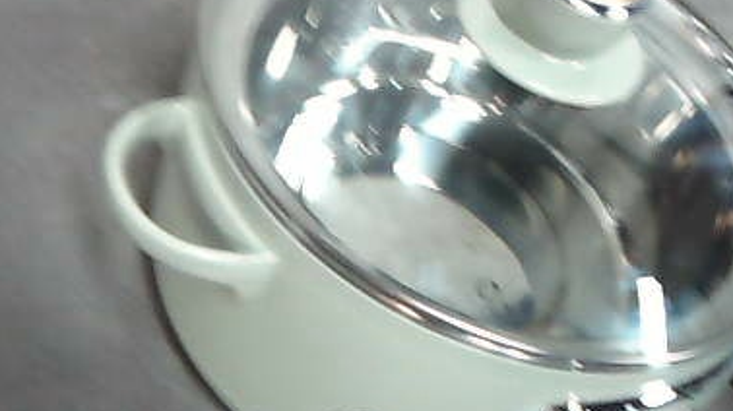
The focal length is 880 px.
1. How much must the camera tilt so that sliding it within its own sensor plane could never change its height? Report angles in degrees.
43 deg
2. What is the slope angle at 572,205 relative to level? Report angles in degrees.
68 deg
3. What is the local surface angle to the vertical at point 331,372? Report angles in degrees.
1 deg
